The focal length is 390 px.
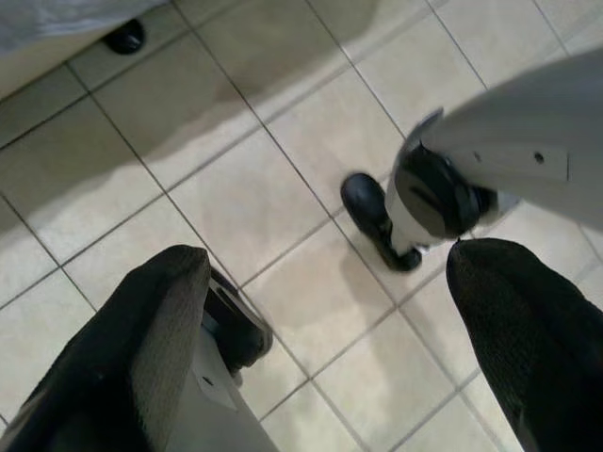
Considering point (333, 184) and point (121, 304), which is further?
point (333, 184)

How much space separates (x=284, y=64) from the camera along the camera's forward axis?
2.022 ft

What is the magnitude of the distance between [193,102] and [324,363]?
1.565 feet

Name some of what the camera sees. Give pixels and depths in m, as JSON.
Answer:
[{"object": "tiled floor", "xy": [284, 188], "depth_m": 0.623}]

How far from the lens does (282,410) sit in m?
0.621

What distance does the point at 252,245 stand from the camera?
2.025 ft

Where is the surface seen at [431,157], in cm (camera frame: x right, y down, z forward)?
(9.5, -5.2, 28.3)

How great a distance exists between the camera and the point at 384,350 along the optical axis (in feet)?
2.140

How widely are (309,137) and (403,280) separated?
293mm

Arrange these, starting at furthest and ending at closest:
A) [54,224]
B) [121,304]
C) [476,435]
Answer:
[476,435] → [54,224] → [121,304]

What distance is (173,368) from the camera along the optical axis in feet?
0.247

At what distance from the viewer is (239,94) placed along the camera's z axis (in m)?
0.607

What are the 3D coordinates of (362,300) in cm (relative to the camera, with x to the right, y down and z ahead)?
(10.0, 12.5, 64.7)

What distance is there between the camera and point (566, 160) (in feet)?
0.576

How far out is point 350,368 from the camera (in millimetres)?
644

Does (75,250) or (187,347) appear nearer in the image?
(187,347)

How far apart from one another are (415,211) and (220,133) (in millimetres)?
388

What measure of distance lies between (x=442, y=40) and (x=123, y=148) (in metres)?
0.564
